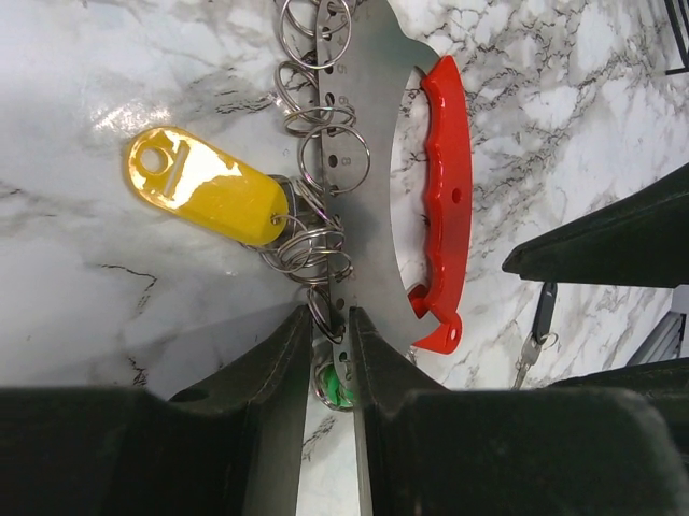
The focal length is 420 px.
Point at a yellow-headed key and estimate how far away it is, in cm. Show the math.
Location: (178, 172)
Endpoints: (128, 147), (284, 225)
Size in the image = √((284 - 128)² + (225 - 147)²) = 174 px
Real size ≈ 4.9 cm
Distance = focal length · real size / size in the image = 420 · 4.9 / 174 = 11.8 cm
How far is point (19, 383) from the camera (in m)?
0.10
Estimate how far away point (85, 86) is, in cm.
9.8
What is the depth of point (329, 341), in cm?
15.4
